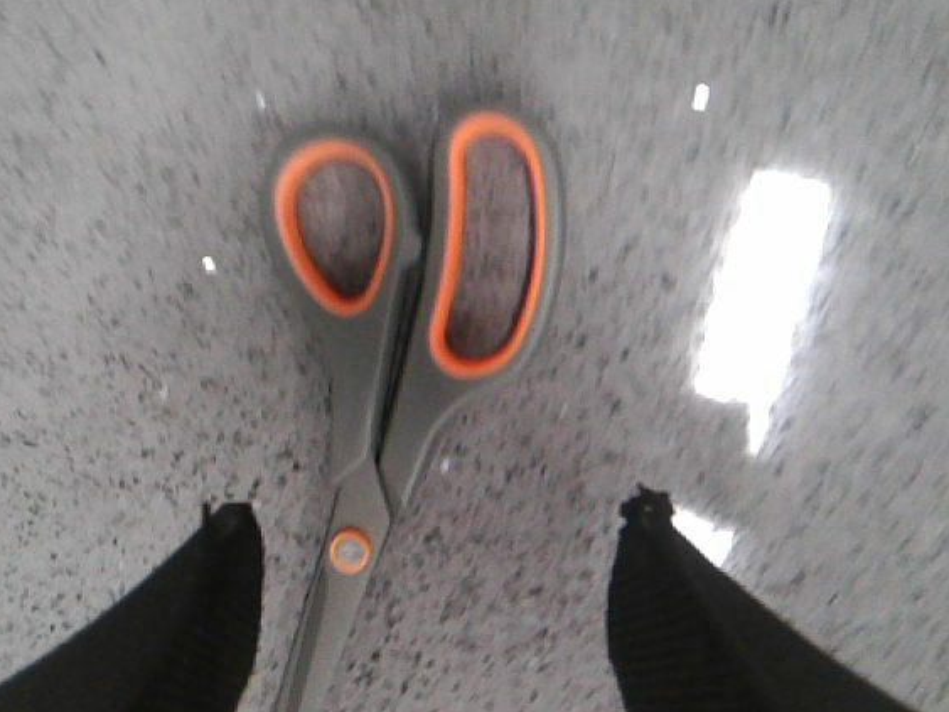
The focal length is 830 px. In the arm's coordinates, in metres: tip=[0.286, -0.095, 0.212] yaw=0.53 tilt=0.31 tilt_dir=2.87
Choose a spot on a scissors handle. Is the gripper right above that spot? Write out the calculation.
Scissors handle: pixel (442, 377)
Spot straight below the gripper: (516, 407)
Gap right in the picture ≈ -0.018 m
Gap up in the picture ≈ 0.009 m
Picture right, in the arm's axes = (cos(yaw), sin(yaw)) = (cos(0.53), sin(0.53)) = (0.863, 0.506)
Picture up, in the arm's axes = (-sin(yaw), cos(yaw)) = (-0.506, 0.863)
Move = gap right × picture right + gap up × picture up = -0.018 × (0.863, 0.506) + 0.009 × (-0.506, 0.863) = (-0.020, -0.001) m
Goal = tip + move = (0.286, -0.095) + (-0.020, -0.001) = (0.266, -0.096) m
Length of the move = √((-0.020)² + (-0.001)²) = 0.02002 m
Lined up (within 0.02 m)? 0.02002 ≥ 0.02, so no
